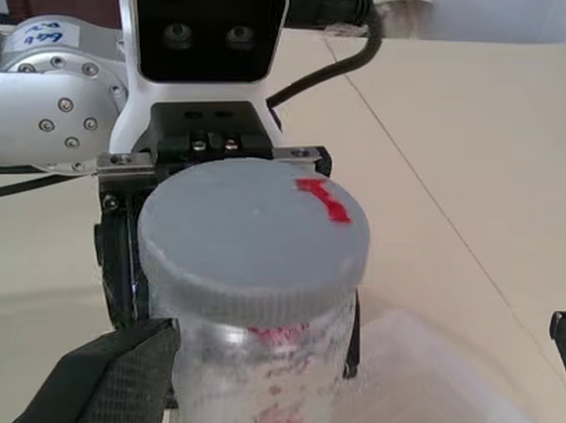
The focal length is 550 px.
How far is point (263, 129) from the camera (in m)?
0.180
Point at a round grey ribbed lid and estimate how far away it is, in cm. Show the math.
Position in the image: (249, 242)
Edges: (140, 243), (368, 243)
Apparent size = 368 − 140 = 228 px
True size ≈ 4.6 cm
Depth = focal length × true size / apparent size = 550 × 4.6 / 228 = 11.1 cm
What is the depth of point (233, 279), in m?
0.101
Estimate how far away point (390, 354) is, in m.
0.351
